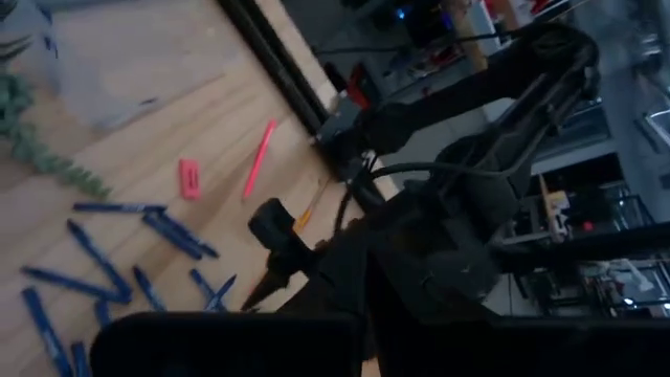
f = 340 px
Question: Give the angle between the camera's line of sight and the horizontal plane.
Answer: 34°.

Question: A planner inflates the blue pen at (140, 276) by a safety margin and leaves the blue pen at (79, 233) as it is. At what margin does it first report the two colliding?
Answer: 1cm.

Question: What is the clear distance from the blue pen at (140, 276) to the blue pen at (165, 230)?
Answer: 4cm.

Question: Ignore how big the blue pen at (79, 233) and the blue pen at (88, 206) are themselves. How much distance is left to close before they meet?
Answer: 1cm.

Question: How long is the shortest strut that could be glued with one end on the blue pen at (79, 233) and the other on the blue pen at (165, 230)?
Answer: 5cm.

